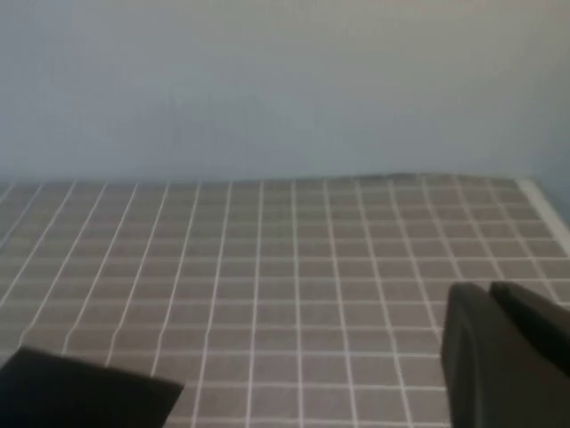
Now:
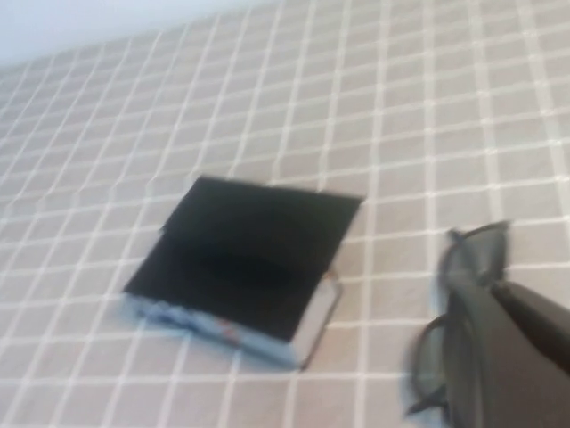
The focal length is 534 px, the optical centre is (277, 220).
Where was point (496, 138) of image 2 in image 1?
[305, 342]
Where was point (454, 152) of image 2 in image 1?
[270, 352]
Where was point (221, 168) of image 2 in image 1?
[53, 335]
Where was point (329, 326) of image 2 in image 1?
out of view
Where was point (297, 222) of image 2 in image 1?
[122, 411]
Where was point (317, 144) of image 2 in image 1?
[153, 325]
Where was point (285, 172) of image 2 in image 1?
[118, 349]
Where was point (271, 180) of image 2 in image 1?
[103, 356]
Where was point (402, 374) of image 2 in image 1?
out of view
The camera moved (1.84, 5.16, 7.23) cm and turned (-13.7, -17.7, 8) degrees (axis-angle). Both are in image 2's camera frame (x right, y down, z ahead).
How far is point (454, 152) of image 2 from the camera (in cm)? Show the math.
Match in image 1: (270, 352)
Lens distortion: small
Corrected for the turn = (270, 352) rotated by (13.7, 17.7, -8) degrees = (448, 212)
Disparity in y = 212 - 152 = 60 px
Pixels from centre = 212 - 220 = -8 px
Depth = (focal length × move down - pixels from centre × move ahead) / disparity = (534 × 5.16 - (-8) × 7.23) / 60 = (2755.44 - (-57.84)) / 60 = 2813.28 / 60 = 46.9 cm
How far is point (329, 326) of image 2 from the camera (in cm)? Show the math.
Match in image 1: out of view, so can't triangulate
Estimated depth ≈ 40.2 cm
